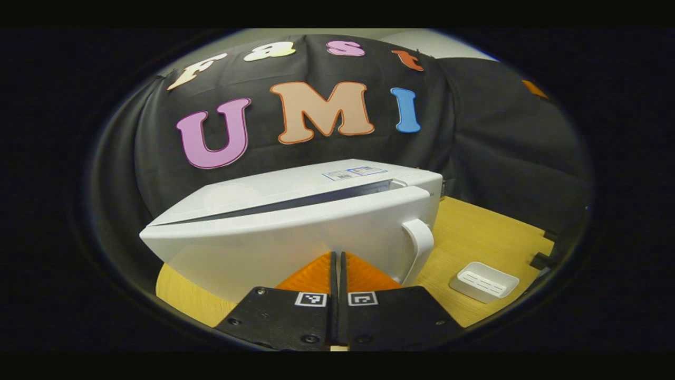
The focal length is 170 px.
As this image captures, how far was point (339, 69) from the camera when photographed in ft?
1.632

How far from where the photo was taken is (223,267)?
0.415ft

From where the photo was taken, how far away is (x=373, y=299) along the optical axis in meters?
0.070

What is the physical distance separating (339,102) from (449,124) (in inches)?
23.29

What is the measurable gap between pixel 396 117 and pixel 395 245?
66.5 cm

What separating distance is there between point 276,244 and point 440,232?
1.492ft

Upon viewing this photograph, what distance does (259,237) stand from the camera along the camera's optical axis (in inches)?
4.82

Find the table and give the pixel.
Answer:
(490,232)

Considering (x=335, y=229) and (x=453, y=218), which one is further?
(x=453, y=218)

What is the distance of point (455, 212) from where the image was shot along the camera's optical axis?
510 mm

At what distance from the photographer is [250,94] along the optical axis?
426 millimetres

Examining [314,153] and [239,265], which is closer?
[239,265]

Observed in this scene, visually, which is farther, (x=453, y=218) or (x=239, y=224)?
(x=453, y=218)

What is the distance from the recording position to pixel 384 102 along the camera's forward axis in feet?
1.923

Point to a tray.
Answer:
[484,281]

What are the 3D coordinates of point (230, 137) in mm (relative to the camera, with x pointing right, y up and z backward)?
(-361, 215, -456)

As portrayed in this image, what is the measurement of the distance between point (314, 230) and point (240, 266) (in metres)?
0.089

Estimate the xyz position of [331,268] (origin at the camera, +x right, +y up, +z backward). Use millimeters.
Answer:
(-4, -63, -114)

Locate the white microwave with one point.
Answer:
[316,182]

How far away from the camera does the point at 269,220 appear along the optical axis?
12.7 centimetres

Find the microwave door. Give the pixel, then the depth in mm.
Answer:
(295,237), 131 mm

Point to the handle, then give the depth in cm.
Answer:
[419, 248], 14.5 cm
